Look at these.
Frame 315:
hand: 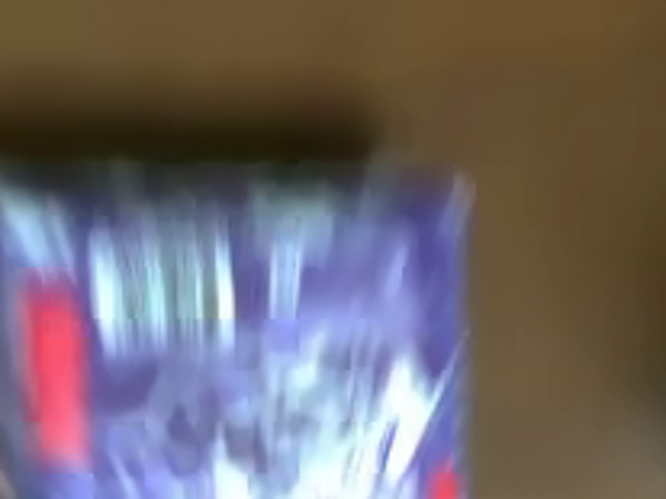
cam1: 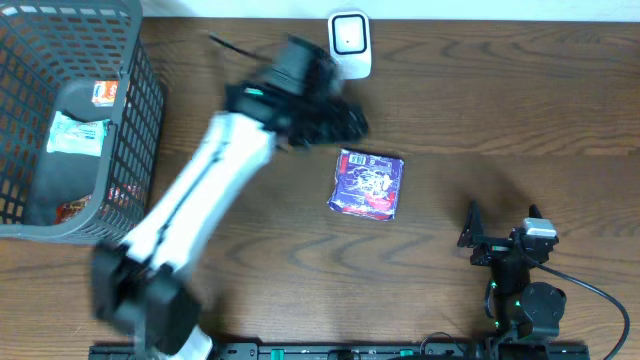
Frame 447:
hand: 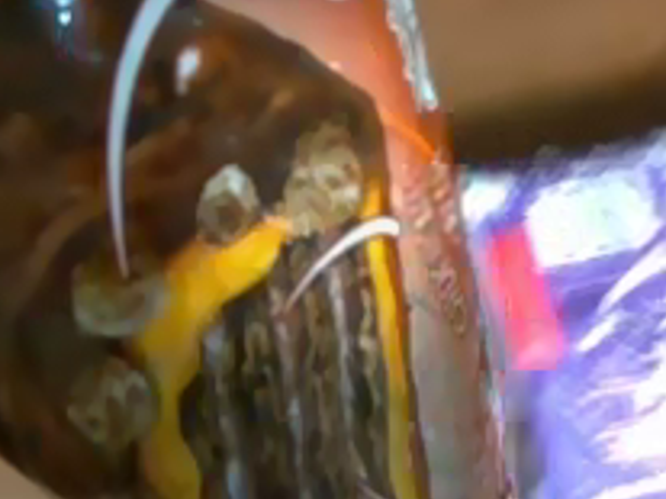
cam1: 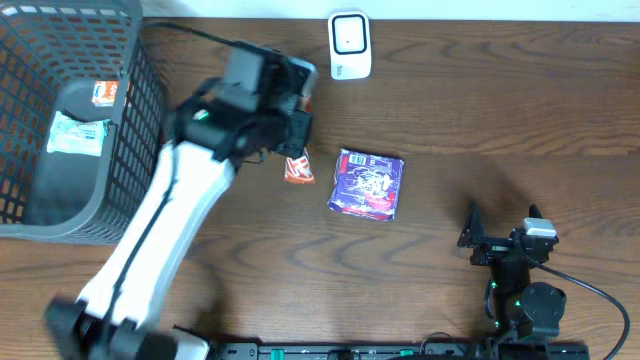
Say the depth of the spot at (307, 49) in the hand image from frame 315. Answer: Roughly 34.7 centimeters from the viewpoint.
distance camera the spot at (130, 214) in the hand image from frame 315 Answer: Depth: 26.9 centimeters.
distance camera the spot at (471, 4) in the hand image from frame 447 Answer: That's 35.0 centimeters.
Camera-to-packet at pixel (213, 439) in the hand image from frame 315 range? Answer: It's about 26.8 centimeters away.
